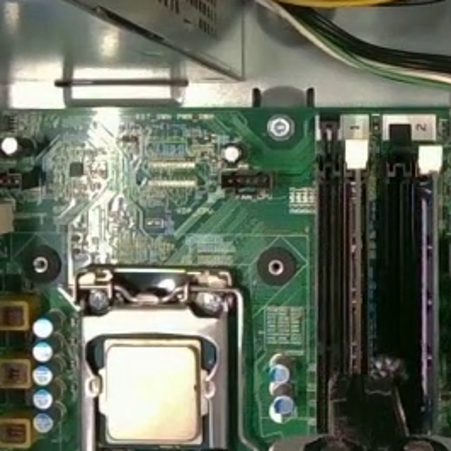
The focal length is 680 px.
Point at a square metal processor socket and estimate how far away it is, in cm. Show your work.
Position in the image: (150, 376)
Edges: (150, 341), (150, 443)
Size in the image = 443 − 341 = 102 px
Physical size ≈ 3.2 cm
Depth = focal length × physical size ÷ size in the image = 680 × 3.2 ÷ 102 = 21.3 cm
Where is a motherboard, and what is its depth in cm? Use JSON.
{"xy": [48, 303], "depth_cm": 21.3}
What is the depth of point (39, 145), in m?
0.214
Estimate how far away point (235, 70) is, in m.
0.209
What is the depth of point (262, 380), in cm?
21.0
